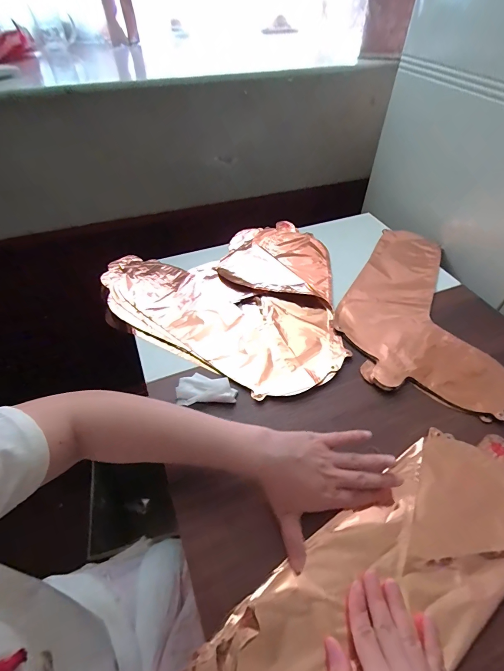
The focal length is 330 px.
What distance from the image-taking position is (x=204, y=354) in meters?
0.483

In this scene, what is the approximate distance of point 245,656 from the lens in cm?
27.0

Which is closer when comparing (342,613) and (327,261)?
(342,613)

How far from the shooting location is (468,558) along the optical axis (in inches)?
12.34

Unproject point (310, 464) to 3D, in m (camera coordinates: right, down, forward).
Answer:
(0.059, 0.130, 0.330)

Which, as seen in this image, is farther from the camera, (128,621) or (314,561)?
(128,621)

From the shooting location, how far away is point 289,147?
3.194 feet

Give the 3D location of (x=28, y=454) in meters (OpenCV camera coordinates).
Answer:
(-0.177, 0.094, 0.259)

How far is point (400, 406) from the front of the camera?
0.430 metres

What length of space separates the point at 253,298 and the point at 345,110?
71.4cm

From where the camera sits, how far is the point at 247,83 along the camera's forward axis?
2.465 feet

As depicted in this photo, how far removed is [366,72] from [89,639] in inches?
46.72

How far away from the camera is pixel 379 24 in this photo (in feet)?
2.777

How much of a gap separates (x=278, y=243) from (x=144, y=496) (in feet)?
2.952

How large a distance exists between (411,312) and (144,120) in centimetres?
64.1

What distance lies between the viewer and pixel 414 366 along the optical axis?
0.468 meters

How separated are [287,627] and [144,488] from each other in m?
0.902

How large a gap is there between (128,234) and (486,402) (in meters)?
0.853

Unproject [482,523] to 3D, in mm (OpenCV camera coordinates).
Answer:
(236, 192, 334)

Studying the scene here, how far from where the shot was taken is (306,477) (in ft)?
1.054

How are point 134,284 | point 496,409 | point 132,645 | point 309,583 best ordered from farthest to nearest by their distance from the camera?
1. point 134,284
2. point 496,409
3. point 132,645
4. point 309,583

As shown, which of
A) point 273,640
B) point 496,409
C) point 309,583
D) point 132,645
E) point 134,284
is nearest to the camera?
point 273,640

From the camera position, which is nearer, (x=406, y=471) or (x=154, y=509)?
(x=406, y=471)
